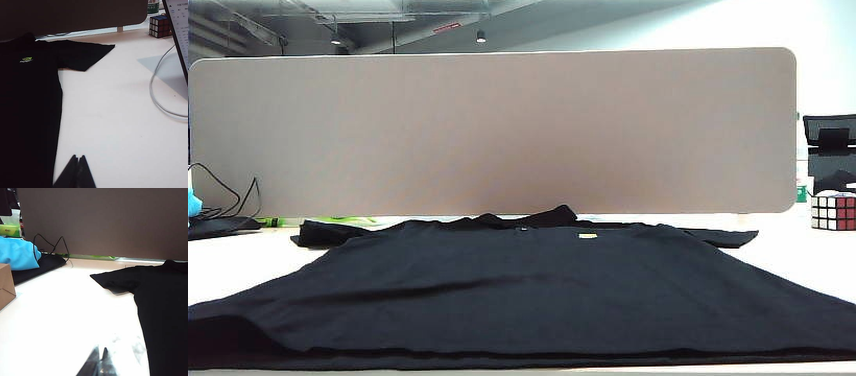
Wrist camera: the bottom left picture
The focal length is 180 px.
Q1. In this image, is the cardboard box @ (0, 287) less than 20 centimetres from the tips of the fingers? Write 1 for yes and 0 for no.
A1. 0

